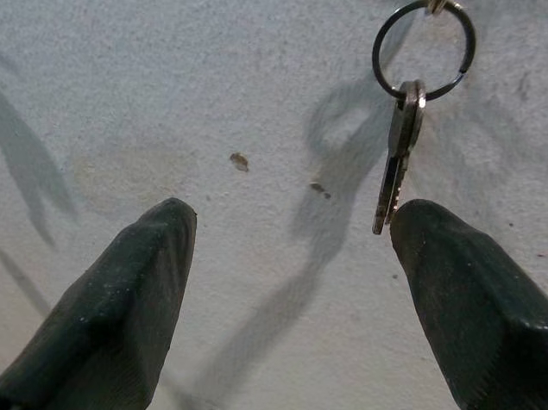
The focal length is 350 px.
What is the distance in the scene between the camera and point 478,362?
0.207 feet

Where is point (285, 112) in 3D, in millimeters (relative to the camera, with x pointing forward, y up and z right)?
(119, 32, 4)

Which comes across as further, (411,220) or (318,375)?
(318,375)

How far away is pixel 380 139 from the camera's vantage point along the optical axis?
108mm

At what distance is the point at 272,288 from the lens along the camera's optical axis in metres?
0.16

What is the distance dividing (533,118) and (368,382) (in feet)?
0.45

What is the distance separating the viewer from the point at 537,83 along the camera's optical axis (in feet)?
0.29

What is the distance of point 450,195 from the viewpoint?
0.353ft

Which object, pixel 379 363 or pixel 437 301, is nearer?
pixel 437 301

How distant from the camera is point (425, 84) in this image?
9.7 centimetres

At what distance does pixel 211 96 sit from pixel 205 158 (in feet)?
0.09

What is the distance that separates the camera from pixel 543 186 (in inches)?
3.86

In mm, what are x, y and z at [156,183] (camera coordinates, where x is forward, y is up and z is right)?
(156, 10, -53)

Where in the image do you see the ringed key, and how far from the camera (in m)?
[399,145], 0.102 m

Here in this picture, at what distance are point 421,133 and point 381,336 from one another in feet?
0.30

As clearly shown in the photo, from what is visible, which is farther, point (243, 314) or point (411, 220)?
point (243, 314)

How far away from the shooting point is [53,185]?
18.0 cm

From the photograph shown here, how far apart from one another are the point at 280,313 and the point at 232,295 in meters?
0.03
